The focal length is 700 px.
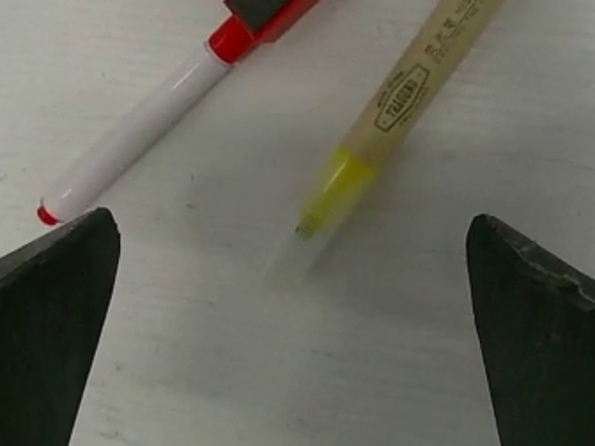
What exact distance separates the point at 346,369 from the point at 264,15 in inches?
3.63

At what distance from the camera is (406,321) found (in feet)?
0.576

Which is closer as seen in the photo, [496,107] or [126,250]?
[496,107]

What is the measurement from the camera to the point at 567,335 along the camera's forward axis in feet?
0.302

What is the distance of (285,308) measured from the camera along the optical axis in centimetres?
18.6

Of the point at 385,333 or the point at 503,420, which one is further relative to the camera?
the point at 385,333

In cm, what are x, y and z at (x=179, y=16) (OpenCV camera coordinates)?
(-3.0, -5.4, 17.7)

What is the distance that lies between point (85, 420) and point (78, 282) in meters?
0.101

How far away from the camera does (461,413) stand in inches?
6.95

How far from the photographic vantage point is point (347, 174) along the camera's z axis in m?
0.164

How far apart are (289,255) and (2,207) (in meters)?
0.091

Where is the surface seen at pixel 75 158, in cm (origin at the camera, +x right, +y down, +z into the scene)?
(-6.3, -1.8, 19.7)

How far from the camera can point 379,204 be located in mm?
171

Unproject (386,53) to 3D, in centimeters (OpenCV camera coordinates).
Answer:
(2.1, -4.0, 16.2)

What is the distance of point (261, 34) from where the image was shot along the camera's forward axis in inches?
6.25

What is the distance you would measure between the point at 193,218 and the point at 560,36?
0.338 ft

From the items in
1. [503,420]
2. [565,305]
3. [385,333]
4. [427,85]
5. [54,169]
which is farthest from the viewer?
[54,169]

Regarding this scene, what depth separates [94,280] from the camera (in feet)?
0.462

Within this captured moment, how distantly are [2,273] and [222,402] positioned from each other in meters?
0.102

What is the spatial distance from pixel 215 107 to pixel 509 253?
0.090 metres

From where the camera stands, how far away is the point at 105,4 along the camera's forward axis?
18.3 cm

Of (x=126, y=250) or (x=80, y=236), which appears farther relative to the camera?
(x=126, y=250)

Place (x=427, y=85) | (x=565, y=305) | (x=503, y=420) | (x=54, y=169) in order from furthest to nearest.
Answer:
(x=54, y=169)
(x=427, y=85)
(x=503, y=420)
(x=565, y=305)
